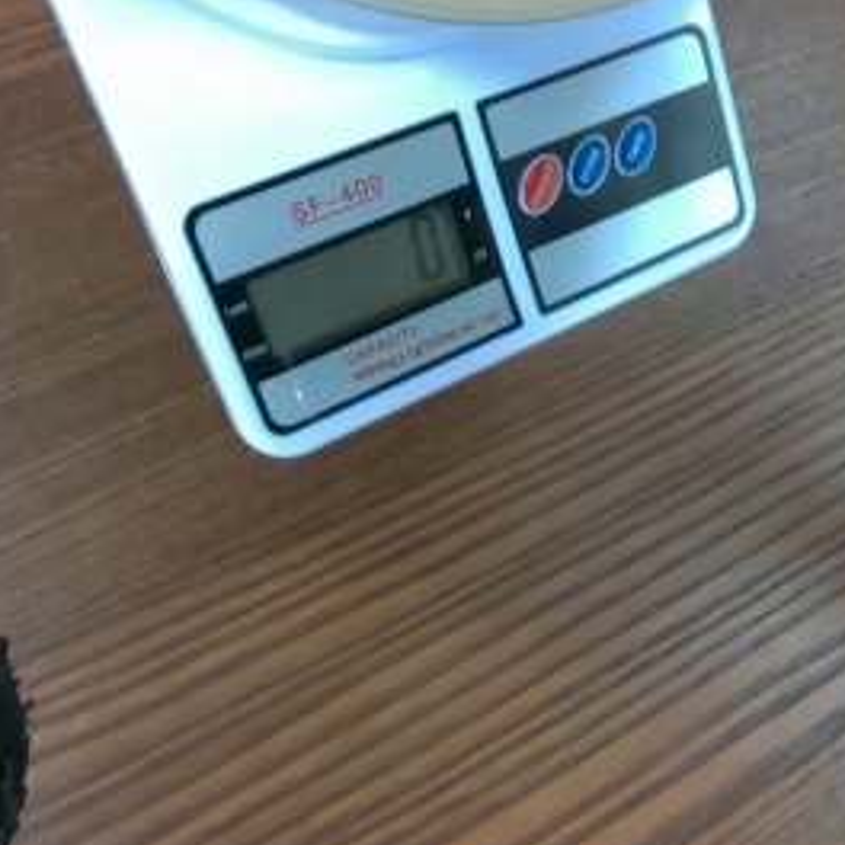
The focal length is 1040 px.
How far should the jaws open to grab the display located at (x=369, y=280) (millimeters)?

The display located at (x=369, y=280): about 21 mm.

How far do you reckon the scale located at (x=424, y=187) is from the display located at (x=369, y=280) (millimeters)?

roughly 25 mm

Give me a length estimate for the display located at (x=369, y=280). (in millimeters)

I'd say 51 mm.

